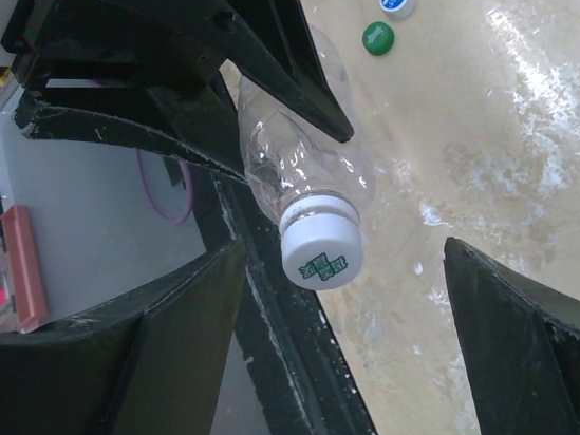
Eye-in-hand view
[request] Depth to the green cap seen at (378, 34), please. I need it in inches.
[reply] Around 15.3 in.
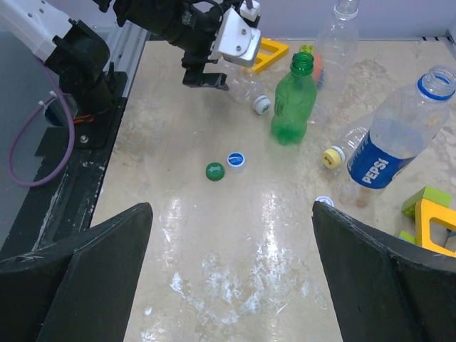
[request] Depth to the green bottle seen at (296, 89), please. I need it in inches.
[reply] Around 15.4 in.
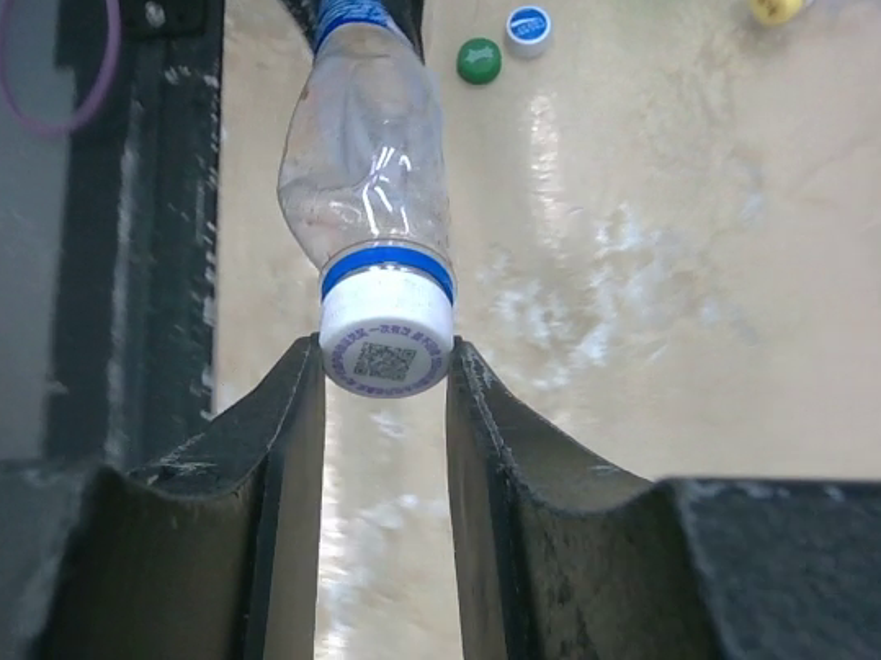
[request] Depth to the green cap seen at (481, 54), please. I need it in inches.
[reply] Around 16.7 in.
